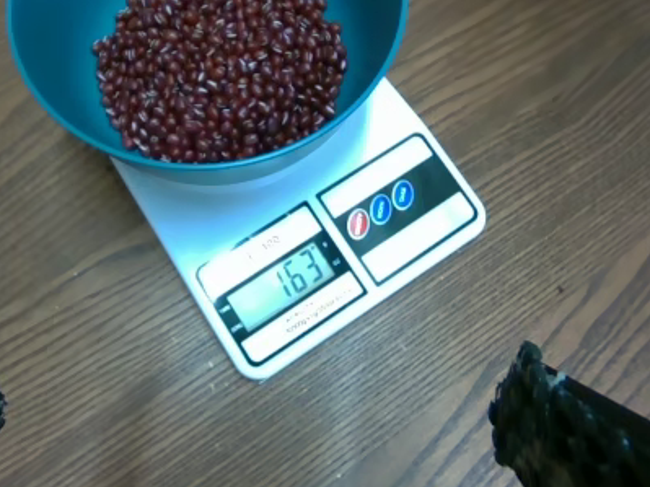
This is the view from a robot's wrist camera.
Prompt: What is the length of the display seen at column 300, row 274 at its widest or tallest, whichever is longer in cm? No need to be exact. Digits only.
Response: 5

